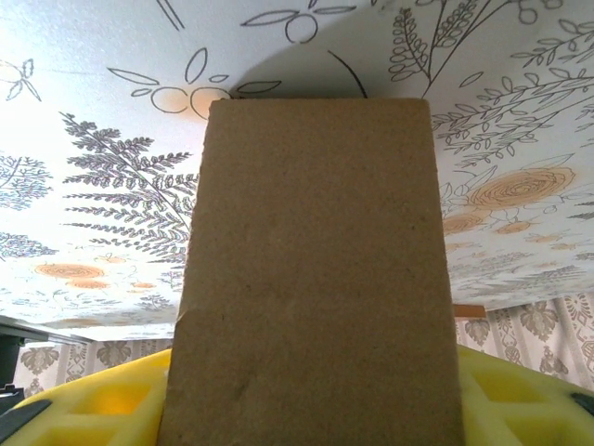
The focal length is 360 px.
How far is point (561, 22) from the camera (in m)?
0.073
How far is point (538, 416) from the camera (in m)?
0.060
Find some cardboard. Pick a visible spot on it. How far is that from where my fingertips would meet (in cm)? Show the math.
Where the fingertips would meet: pixel (307, 356), depth: about 9.4 cm
Cardboard: pixel (314, 330), depth: about 6.6 cm
Ahead = object depth - fingertip depth = 6.6 - 9.4 = -2.8 cm
Right of the fingertips: about 0.1 cm
Down from the fingertips: about -1.5 cm
Distance = sqrt(ahead^2 + right^2 + down^2) = sqrt((-2.8)^2 + 0.1^2 + (-1.5)^2) = 3.2 cm
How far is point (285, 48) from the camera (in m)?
0.075
